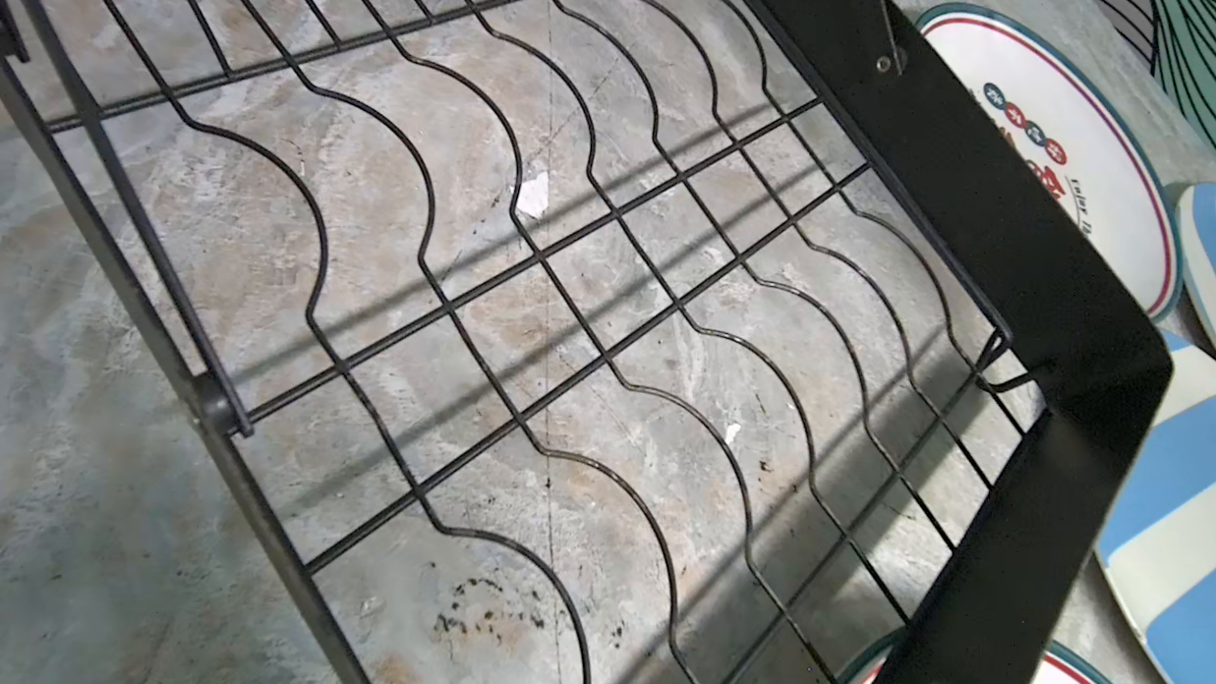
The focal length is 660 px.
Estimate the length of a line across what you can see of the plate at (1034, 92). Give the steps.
True size ≈ 19.1 cm
Edges: (961, 4), (1179, 272)
Size in the image = √((1179 − 961)² + (272 − 4)²) = 345 px
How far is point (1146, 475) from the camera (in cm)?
31.2
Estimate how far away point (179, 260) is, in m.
0.19
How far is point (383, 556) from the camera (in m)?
0.18
